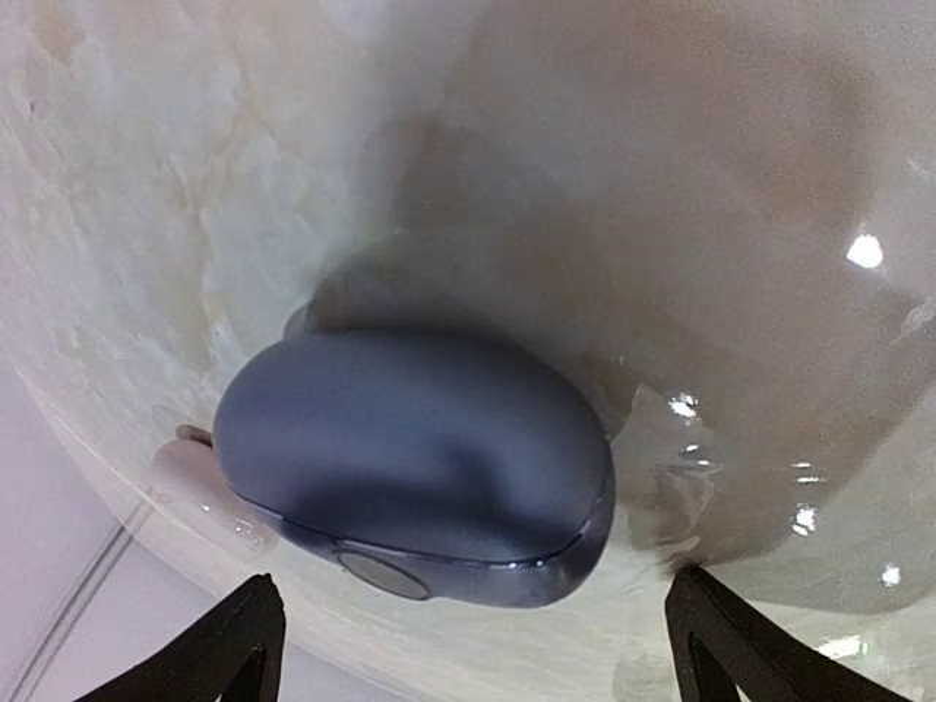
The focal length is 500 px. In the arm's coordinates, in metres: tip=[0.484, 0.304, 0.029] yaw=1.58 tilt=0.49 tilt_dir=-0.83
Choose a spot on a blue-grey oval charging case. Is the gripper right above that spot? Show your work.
Blue-grey oval charging case: at (433, 461)
Spot straight below the gripper: (506, 531)
Gap right in the picture ≈ -0.004 m
Gap up in the picture ≈ 0.054 m
Picture right, in the arm's axes = (cos(yaw), sin(yaw)) = (cos(1.58), sin(1.58)) = (-0.009, 1.000)
Picture up, in the arm's axes = (-sin(yaw), cos(yaw)) = (-1.000, -0.009)
Move = gap right · picture right + gap up · picture up = -0.004 · (-0.009, 1.000) + 0.054 · (-1.000, -0.009) = (-0.054, -0.004) m
Goal = tip + move = (0.484, 0.304) + (-0.054, -0.004) = (0.430, 0.300) m
Length of the move = √((-0.054)² + (-0.004)²) = 0.054 m
Lined up (within 0.02 m)? 0.054 ≥ 0.02, so no
